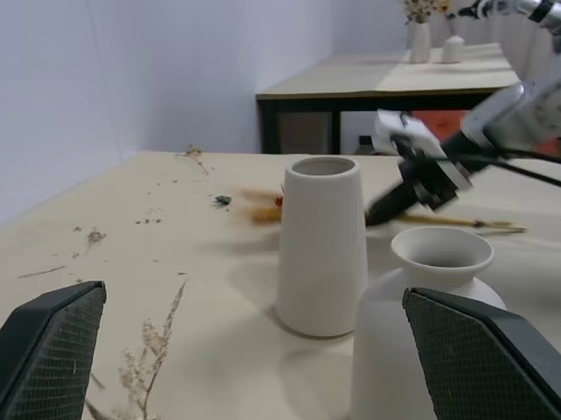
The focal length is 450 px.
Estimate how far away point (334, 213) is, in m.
0.335
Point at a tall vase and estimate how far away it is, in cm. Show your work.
Position in the image: (323, 263)
Endpoints: (319, 336), (330, 157)
Apparent size = sqrt((330 - 319)^2 + (336 - 157)^2) = 179 px
Actual size ≈ 14.6 cm
Depth = focal length * actual size / apparent size = 450 * 14.6 / 179 = 36.7 cm
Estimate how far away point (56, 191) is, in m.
0.744
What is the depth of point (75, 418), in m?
0.083
